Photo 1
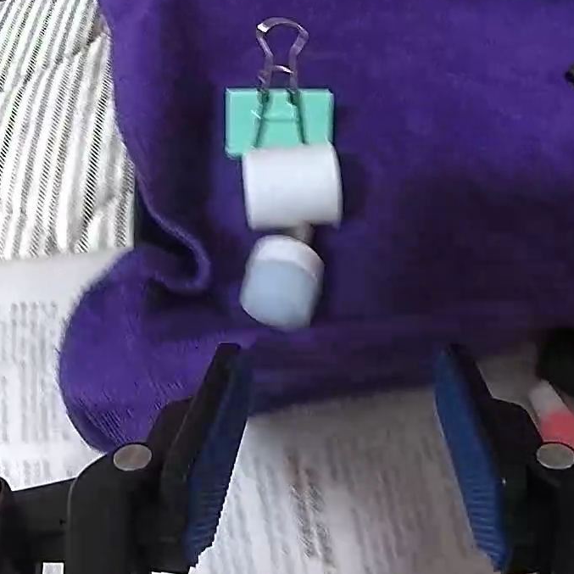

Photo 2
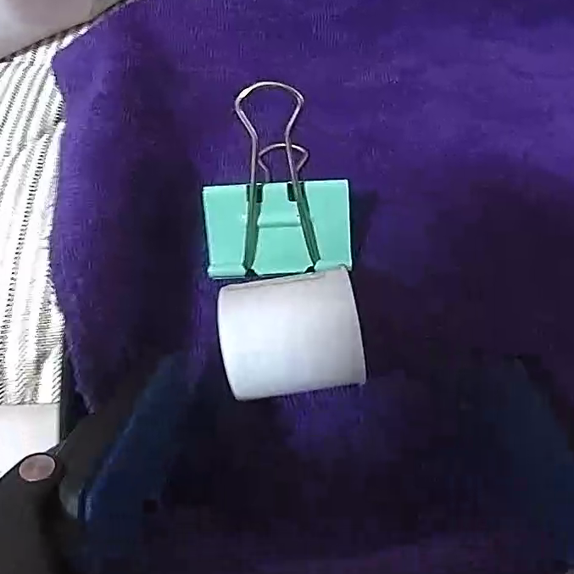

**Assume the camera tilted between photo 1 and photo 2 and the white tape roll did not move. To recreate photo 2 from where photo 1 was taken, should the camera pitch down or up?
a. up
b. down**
a.

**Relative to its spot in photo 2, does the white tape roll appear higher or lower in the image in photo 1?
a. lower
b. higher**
b.

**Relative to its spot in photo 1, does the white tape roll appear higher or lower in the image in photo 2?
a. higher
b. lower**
b.

